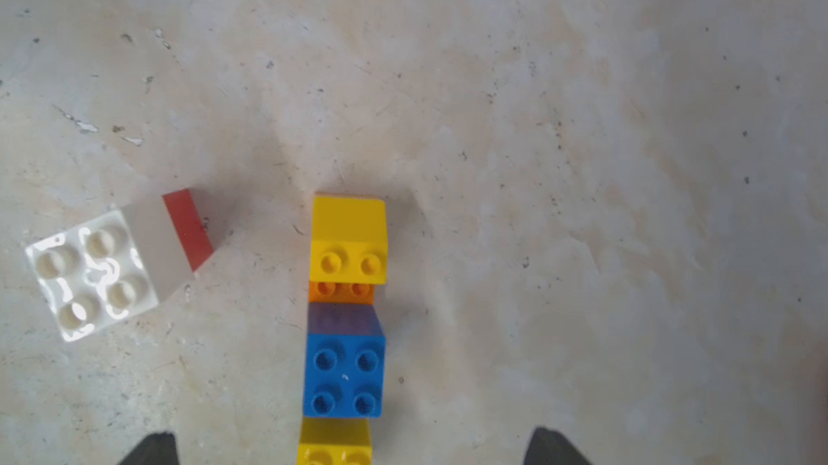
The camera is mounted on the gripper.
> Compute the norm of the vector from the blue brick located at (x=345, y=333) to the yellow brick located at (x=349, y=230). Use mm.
38mm
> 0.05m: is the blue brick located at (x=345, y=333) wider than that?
no
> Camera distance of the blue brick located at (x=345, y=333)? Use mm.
183mm
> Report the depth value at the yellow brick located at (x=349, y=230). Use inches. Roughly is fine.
8in
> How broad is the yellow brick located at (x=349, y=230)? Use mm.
30mm
